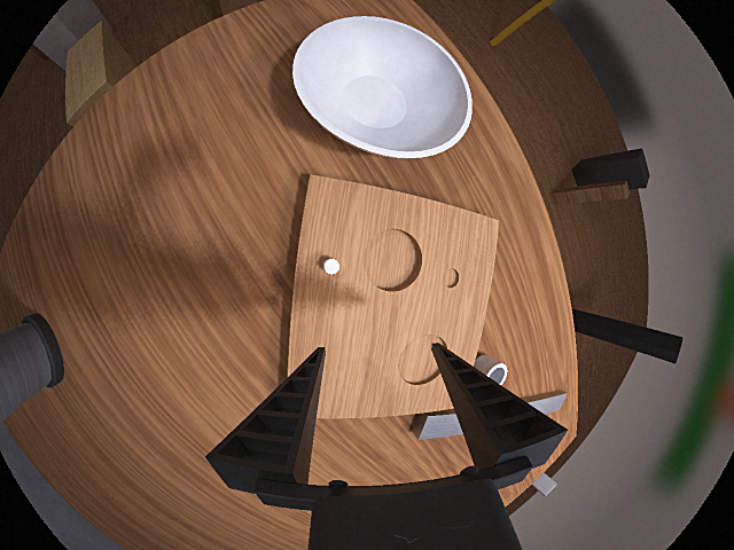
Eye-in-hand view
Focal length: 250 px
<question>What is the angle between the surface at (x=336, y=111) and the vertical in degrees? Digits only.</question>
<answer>51</answer>
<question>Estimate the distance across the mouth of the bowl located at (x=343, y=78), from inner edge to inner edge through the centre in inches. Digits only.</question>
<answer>5.3</answer>
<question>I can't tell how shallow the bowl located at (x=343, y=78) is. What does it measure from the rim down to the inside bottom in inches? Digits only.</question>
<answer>1.7</answer>
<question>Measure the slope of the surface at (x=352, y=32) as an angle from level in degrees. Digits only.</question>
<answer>57</answer>
